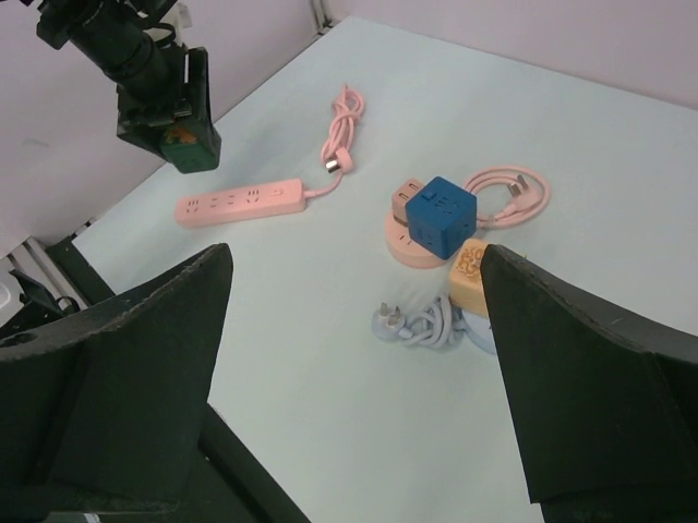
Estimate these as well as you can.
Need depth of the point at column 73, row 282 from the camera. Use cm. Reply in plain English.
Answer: I'd estimate 66.0 centimetres.
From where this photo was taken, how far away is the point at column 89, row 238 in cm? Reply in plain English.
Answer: 70.8 centimetres, roughly.
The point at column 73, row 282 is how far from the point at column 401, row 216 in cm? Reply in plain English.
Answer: I get 52.3 centimetres.
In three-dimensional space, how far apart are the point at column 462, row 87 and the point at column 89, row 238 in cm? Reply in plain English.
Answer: About 66.5 centimetres.
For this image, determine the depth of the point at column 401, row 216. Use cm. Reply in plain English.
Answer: 51.9 centimetres from the camera.
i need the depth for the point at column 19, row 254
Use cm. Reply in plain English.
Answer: It's 70.8 centimetres away.
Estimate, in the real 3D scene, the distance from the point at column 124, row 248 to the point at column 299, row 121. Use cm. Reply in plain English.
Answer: It comes to 35.6 centimetres.
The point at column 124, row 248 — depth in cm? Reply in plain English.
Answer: Looks like 67.4 centimetres.
